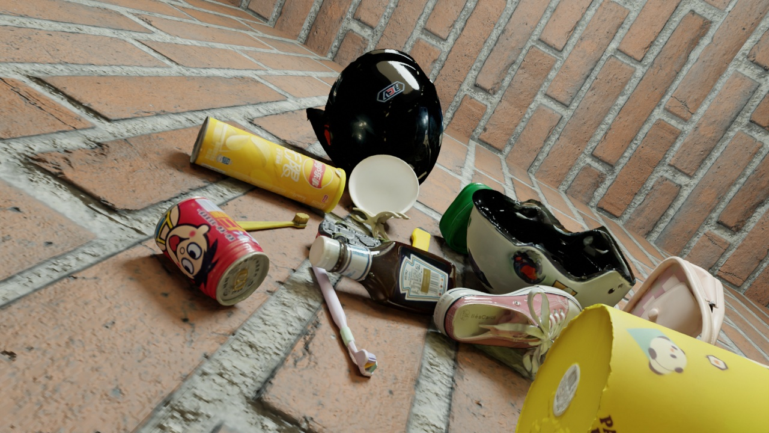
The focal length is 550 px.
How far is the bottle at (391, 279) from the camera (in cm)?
66.3
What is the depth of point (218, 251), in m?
0.483
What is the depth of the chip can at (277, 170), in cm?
79.7
